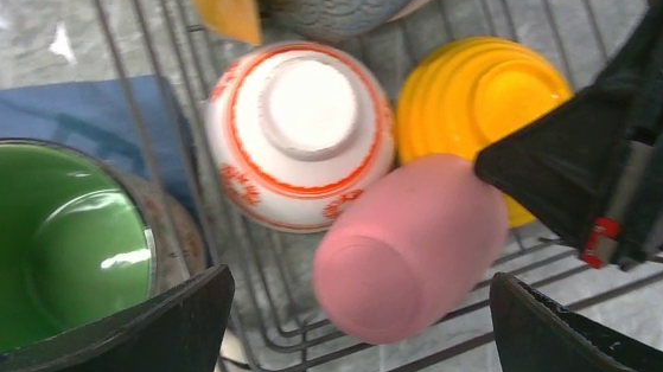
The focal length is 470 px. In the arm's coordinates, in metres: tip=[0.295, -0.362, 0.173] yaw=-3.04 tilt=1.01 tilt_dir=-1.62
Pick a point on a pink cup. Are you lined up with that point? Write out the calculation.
Pink cup: pixel (401, 257)
Going straight down, the gripper lands at: (341, 279)
Offset right in the picture ≈ 0.023 m
Offset up in the picture ≈ 0.010 m
Picture right, in the arm's axes = (cos(yaw), sin(yaw)) = (cos(-3.04), sin(-3.04)) = (-0.995, -0.101)
Picture up, in the arm's axes = (-sin(yaw), cos(yaw)) = (0.101, -0.995)
Move = offset right * picture right + offset up * picture up = 0.023 * (-0.995, -0.101) + 0.010 * (0.101, -0.995) = (-0.022, -0.012) m
Target = tip + move = (0.295, -0.362) + (-0.022, -0.012) = (0.273, -0.374) m
Distance to move = sqrt((-0.022)^2 + (-0.012)^2) = 0.025 m
Lined up (within 0.02 m)? 0.025 >= 0.02, so no
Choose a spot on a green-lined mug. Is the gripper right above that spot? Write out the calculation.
Green-lined mug: pixel (85, 245)
Going straight down, the gripper lands at: (341, 279)
Offset right in the picture ≈ -0.133 m
Offset up in the picture ≈ 0.018 m
Picture right, in the arm's axes = (cos(yaw), sin(yaw)) = (cos(-3.04), sin(-3.04)) = (-0.995, -0.101)
Picture up, in the arm's axes = (-sin(yaw), cos(yaw)) = (0.101, -0.995)
Move = offset right * picture right + offset up * picture up = -0.133 * (-0.995, -0.101) + 0.018 * (0.101, -0.995) = (0.134, -0.004) m
Target = tip + move = (0.295, -0.362) + (0.134, -0.004) = (0.429, -0.366) m
Distance to move = sqrt(0.134^2 + (-0.004)^2) = 0.134 m
Lined up (within 0.02 m)? 0.134 >= 0.02, so no
